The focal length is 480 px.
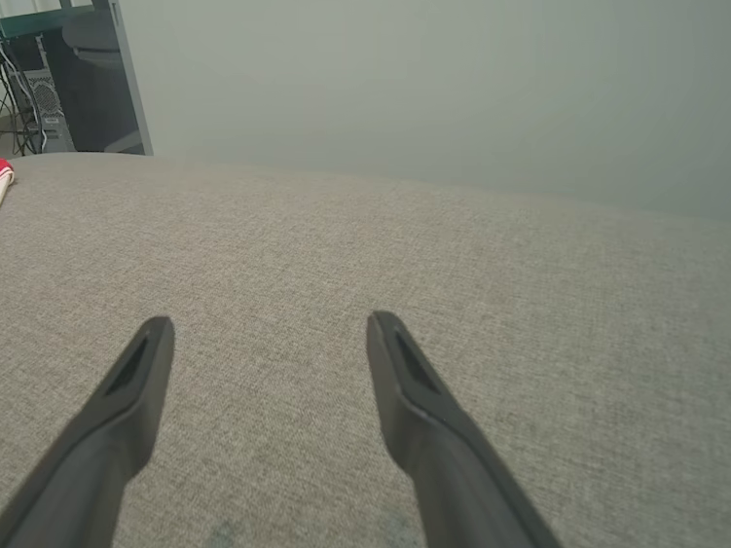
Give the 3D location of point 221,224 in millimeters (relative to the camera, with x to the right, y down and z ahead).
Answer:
(-89, -30, 291)

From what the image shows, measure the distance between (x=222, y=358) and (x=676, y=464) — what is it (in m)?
0.145

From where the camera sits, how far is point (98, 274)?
0.239m

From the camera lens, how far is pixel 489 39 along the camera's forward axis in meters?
0.567

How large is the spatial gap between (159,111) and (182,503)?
825 millimetres

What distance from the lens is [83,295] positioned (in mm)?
221

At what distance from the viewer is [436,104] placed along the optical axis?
24.67 inches

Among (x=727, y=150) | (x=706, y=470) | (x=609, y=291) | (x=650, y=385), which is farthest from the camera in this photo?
(x=727, y=150)

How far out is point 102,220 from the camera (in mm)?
300

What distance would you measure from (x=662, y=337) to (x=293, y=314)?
0.460 feet

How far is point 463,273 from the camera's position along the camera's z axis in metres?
0.243

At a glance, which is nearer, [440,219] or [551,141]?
[440,219]

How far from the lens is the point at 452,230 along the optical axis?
0.286 meters

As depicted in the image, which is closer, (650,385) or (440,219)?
(650,385)

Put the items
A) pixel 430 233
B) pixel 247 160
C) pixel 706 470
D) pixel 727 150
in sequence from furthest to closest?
pixel 247 160
pixel 727 150
pixel 430 233
pixel 706 470

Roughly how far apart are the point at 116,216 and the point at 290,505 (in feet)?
0.808

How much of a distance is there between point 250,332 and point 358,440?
6.8 centimetres

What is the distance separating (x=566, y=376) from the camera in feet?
0.609

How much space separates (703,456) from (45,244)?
12.58 inches

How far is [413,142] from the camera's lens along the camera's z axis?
66.2 cm

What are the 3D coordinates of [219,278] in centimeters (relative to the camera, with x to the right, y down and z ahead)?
(-7.2, 0.3, 23.3)

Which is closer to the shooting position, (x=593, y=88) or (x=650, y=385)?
(x=650, y=385)

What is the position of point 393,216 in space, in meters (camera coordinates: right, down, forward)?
(0.016, -0.035, 0.304)
